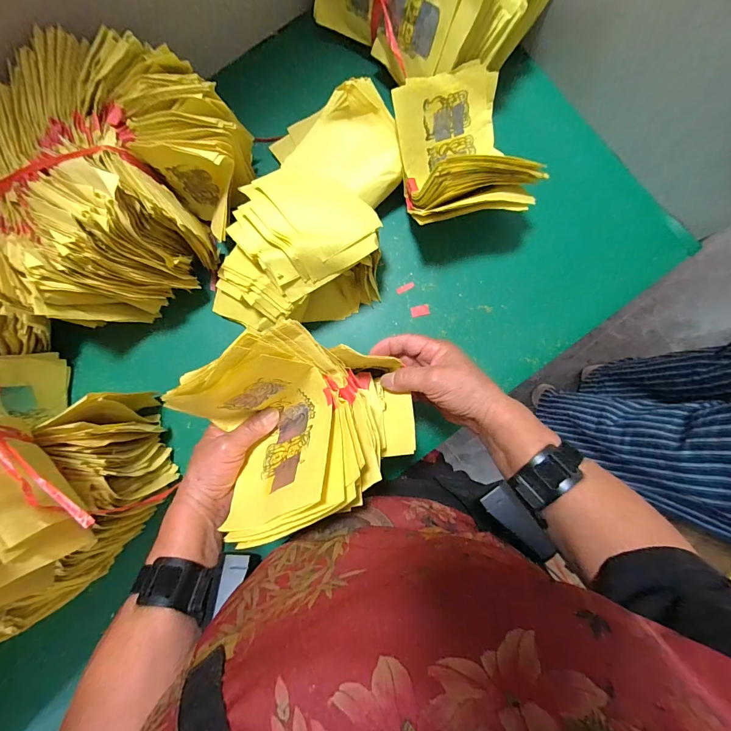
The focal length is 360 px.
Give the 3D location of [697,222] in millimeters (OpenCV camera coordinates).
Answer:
(425, -184, 466)

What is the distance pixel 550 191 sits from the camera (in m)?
0.50

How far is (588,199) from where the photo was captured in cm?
49.7

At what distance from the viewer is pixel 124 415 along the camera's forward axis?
1.345ft

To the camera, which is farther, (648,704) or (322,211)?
(322,211)

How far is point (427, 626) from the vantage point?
160mm

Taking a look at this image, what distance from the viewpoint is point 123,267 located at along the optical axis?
38.8 cm

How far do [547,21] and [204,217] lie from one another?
0.51 m

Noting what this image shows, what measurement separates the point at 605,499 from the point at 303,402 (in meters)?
0.27

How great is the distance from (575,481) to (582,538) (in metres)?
0.04

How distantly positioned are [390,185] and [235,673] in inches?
18.64

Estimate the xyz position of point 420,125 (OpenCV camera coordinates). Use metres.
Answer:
(0.065, -0.282, 0.427)

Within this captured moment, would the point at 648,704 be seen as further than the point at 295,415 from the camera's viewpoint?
No

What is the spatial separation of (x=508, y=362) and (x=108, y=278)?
1.577 feet

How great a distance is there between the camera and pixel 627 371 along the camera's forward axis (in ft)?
3.20

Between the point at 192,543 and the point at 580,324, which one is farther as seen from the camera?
the point at 580,324

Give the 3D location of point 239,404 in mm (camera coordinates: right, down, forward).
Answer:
(-121, 37, 349)

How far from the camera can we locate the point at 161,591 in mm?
294

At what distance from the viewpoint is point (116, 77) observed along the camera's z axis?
1.179 ft

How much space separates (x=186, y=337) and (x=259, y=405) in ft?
0.68

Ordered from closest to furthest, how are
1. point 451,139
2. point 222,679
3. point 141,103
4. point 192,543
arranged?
1. point 222,679
2. point 192,543
3. point 141,103
4. point 451,139

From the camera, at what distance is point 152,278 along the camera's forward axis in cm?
41.4

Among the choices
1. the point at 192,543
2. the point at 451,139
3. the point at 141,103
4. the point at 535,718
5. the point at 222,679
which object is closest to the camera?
the point at 535,718
